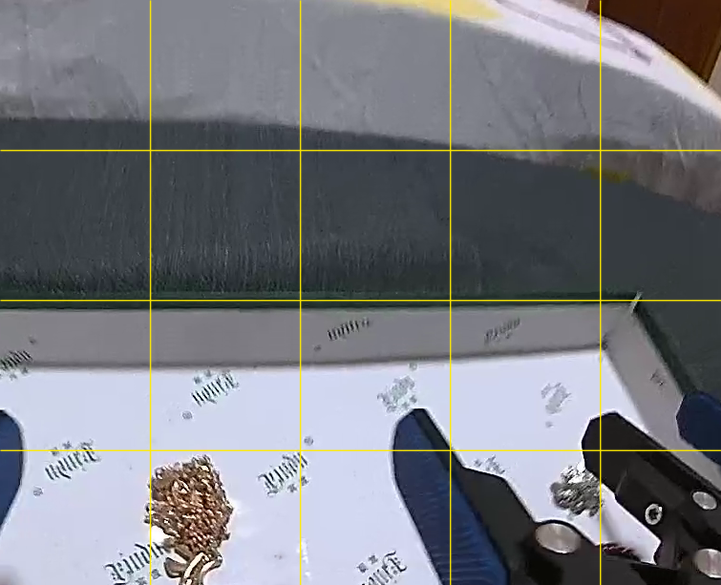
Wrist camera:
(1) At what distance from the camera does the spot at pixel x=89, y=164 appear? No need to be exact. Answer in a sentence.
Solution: The camera sees the spot at pixel x=89, y=164 at a depth of 0.32 m.
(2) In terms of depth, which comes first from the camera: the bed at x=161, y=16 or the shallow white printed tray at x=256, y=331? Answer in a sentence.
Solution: Measured from the camera, the closer of the bed at x=161, y=16 and the shallow white printed tray at x=256, y=331 is the shallow white printed tray.
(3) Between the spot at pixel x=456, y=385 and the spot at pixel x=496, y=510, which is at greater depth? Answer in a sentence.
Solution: Of the spot at pixel x=456, y=385 and the spot at pixel x=496, y=510, the one farther from the camera is the spot at pixel x=456, y=385.
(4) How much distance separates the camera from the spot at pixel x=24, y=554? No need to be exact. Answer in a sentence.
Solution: The image puts the spot at pixel x=24, y=554 at a depth of 0.14 m.
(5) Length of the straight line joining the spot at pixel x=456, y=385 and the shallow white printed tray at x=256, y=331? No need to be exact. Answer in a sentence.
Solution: The Euclidean distance from the spot at pixel x=456, y=385 to the shallow white printed tray at x=256, y=331 measures 0.09 m.
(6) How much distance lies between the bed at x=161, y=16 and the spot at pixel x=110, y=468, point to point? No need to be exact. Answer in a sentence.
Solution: Measured in 3D, the distance from the bed at x=161, y=16 to the spot at pixel x=110, y=468 is 0.31 m.
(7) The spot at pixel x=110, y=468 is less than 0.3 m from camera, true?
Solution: yep
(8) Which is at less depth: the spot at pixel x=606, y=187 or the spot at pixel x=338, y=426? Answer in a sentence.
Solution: Of the spot at pixel x=606, y=187 and the spot at pixel x=338, y=426, the lower depth value goes to the spot at pixel x=338, y=426.
